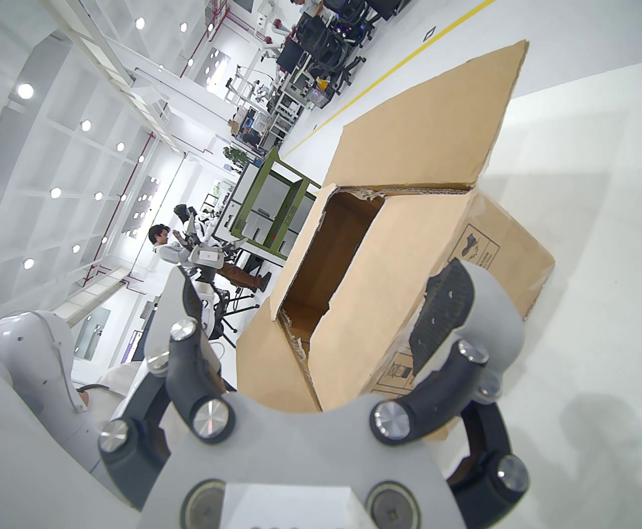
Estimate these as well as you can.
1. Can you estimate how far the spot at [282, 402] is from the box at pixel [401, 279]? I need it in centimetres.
19.8 cm
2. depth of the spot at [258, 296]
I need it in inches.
128.3 in
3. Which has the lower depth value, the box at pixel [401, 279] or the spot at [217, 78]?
the box at pixel [401, 279]
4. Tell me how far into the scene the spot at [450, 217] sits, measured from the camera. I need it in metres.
0.179 m
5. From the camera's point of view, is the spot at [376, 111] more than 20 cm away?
yes
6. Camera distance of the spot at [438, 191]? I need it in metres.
0.202 m
